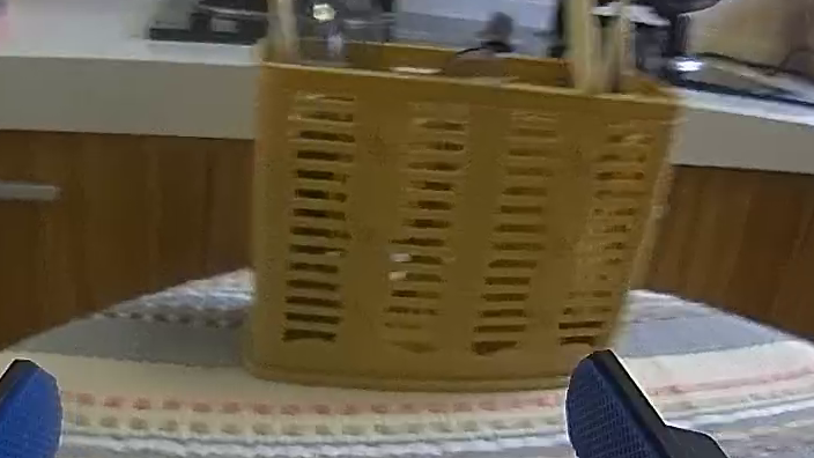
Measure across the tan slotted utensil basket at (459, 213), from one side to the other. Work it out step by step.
Actual size ≈ 15.9 cm
Opposite edges: (446, 392), (472, 58)
Size in the image = √((472 - 446)² + (392 - 58)²) = 335 px
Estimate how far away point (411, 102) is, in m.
0.27
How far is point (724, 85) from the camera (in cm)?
64.9
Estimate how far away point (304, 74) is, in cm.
26.3
